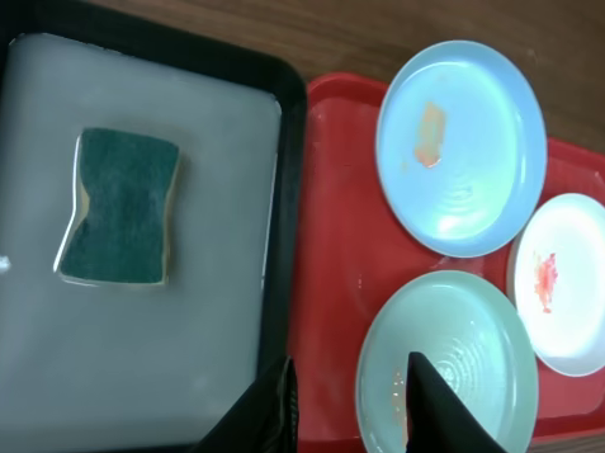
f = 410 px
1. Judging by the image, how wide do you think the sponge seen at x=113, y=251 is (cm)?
5.7 cm.
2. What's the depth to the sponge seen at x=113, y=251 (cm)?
23.6 cm.
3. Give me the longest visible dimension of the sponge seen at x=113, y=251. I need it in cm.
8.9 cm.
